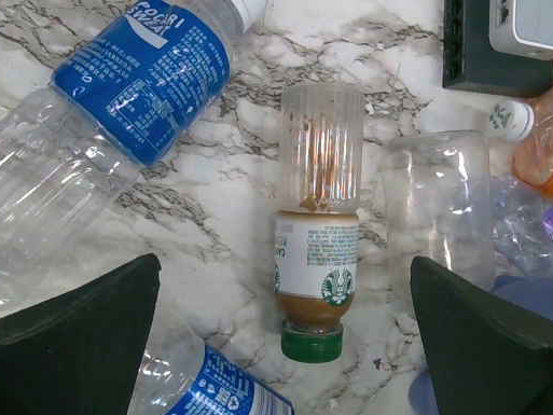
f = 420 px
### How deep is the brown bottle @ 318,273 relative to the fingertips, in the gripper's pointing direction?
Approx. 51 millimeters.

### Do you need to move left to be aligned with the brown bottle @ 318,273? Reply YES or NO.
NO.

